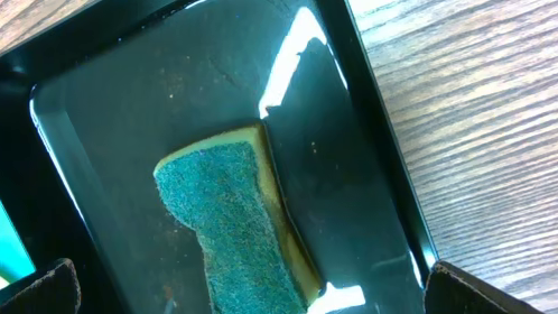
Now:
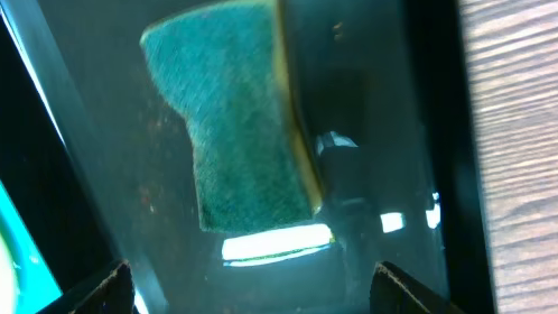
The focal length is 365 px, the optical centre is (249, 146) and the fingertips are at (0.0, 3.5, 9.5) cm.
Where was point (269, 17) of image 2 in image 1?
[251, 150]
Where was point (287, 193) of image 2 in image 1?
[283, 291]
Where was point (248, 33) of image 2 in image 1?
[235, 164]
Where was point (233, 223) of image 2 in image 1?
out of view
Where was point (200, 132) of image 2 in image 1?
[207, 242]
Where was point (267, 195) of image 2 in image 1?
[266, 294]
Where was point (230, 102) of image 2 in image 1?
[227, 219]
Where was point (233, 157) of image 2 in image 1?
[234, 263]
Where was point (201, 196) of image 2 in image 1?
[212, 295]
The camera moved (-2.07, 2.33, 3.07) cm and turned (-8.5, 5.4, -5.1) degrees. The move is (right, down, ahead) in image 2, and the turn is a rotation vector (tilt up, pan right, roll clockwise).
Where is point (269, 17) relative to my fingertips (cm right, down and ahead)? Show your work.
Match in image 1: (251, 150)
Lens distortion: small
Without the rotation = (251, 150) rotated by (8.5, -5.4, 5.1) degrees = (218, 94)
Shift in y = 94 - 17 = 77 px
Pixels from centre = 94 - 146 = -52 px
Depth = (focal length * move down - pixels from centre * move ahead) / shift = (365 * 2.33 - (-52) * 3.07) / 77 = (850.45 - (-159.64)) / 77 = 1010.09 / 77 = 13.1 cm
Right of the camera = (x - centre x) * depth / focal length = (269 - 249) * 13.1 / 365 = 0.7 cm
Down from the camera = (y - centre y) * depth / focal length = (17 - 146) * 13.1 / 365 = -4.6 cm
Offset = (right, down, depth) - fingertips = (0.7, -4.6, 13.1) - (0.0, 3.5, 9.5) = (0.7, -8.1, 3.6) cm
Between the fingers? no
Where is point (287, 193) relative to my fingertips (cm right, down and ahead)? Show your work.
Match in image 1: (283, 291)
Lens distortion: small
Without the rotation = (283, 291) rotated by (8.5, -5.4, 5.1) degrees = (238, 232)
Shift in x = 238 - 287 = -49 px
Pixels from centre = 238 - 249 = -11 px
Depth = (focal length * move right - pixels from centre * move ahead) / shift = (365 * (-2.07) - (-11) * 3.07) / (-49) = (-755.55 - (-33.77)) / (-49) = -721.78 / (-49) = 14.7 cm
Right of the camera = (x - centre x) * depth / focal length = (287 - 249) * 14.7 / 365 = 1.5 cm
Down from the camera = (y - centre y) * depth / focal length = (193 - 146) * 14.7 / 365 = 1.9 cm
Offset = (right, down, depth) - fingertips = (1.5, 1.9, 14.7) - (0.0, 3.5, 9.5) = (1.5, -1.6, 5.2) cm
Between the fingers? no
